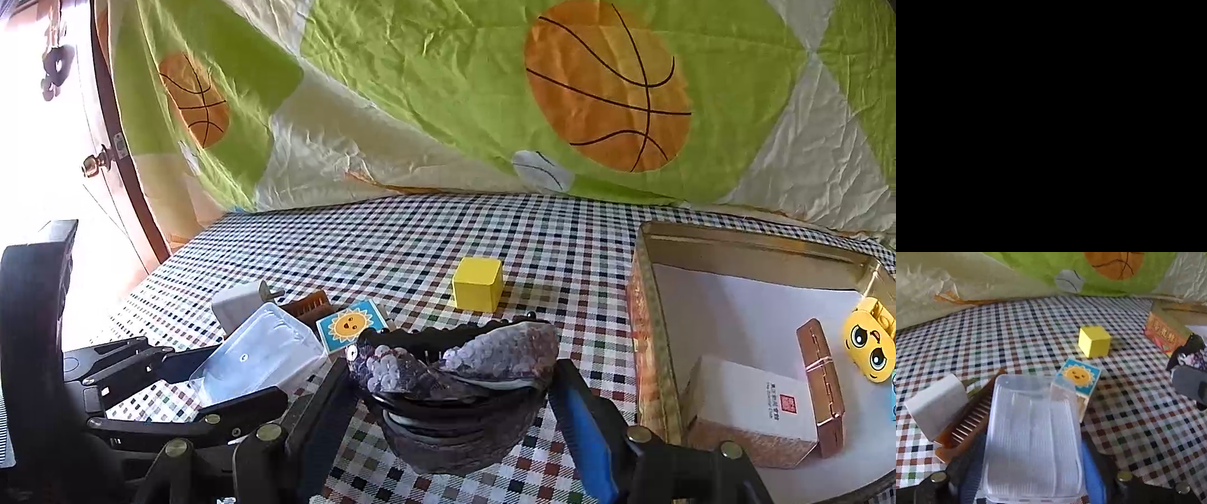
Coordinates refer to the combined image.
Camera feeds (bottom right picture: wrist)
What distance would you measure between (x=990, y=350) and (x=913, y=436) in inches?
5.23

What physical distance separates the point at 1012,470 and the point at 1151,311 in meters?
0.277

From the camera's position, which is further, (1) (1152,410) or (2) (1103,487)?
(1) (1152,410)

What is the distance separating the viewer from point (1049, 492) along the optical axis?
0.291 feet

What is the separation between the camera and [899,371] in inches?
7.85

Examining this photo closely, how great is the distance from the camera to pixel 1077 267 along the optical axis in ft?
0.994

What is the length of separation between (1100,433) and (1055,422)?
0.196 feet

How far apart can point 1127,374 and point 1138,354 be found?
48 mm

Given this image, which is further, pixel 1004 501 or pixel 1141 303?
pixel 1141 303

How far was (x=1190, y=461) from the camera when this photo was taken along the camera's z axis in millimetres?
139

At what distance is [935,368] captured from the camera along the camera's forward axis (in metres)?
0.207

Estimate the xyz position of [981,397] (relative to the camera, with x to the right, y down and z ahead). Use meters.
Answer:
(-0.056, 0.016, 0.160)

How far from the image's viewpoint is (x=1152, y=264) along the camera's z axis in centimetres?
33.7

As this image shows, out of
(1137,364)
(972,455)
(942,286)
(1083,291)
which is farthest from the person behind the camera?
(1083,291)

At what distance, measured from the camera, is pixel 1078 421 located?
120 millimetres

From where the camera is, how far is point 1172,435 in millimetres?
159

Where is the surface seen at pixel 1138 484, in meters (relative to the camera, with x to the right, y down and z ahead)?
(0.037, 0.043, 0.071)
